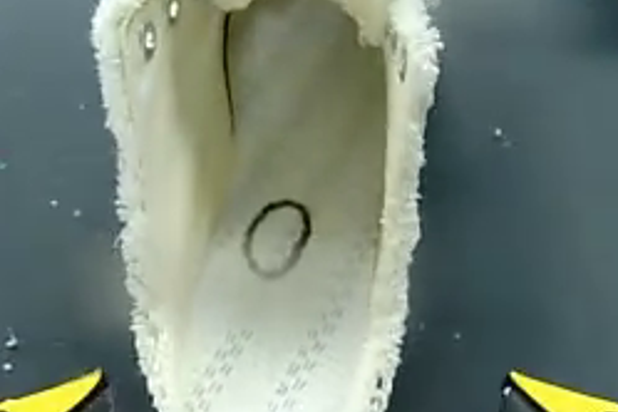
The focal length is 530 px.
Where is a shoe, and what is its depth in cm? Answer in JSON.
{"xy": [269, 184], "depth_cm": 20.1}
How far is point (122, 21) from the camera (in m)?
0.119
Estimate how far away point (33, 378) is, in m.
0.174
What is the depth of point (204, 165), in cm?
18.0
